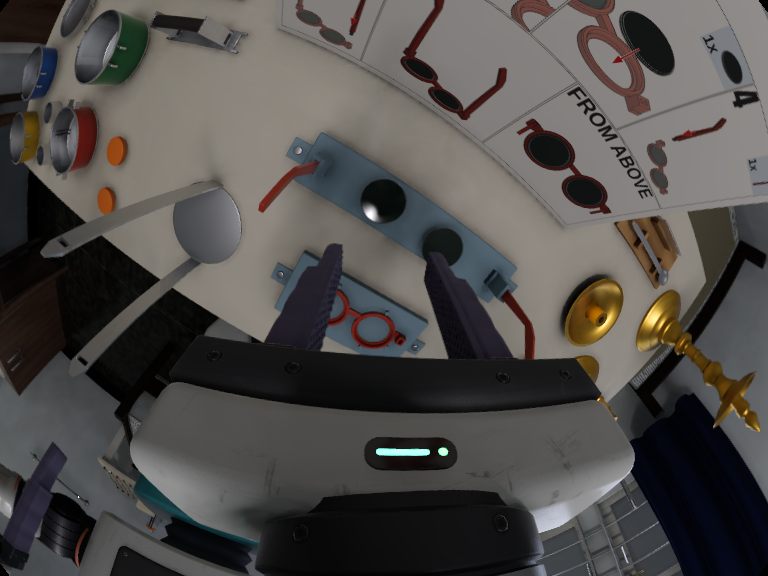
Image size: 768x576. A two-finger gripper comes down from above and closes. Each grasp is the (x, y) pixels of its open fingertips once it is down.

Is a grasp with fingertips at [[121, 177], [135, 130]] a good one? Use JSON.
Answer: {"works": false, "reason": "slips"}

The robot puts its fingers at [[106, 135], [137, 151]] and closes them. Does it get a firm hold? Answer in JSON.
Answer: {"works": true}

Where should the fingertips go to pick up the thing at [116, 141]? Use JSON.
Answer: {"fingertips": [[119, 172], [120, 128]]}

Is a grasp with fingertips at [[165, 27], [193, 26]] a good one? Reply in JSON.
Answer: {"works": false, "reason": "finger_hits_object"}

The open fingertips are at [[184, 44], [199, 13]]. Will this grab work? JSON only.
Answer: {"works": true}

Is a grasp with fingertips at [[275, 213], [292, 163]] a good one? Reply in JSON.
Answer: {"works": true}

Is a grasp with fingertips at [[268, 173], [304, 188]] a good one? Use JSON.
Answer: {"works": true}

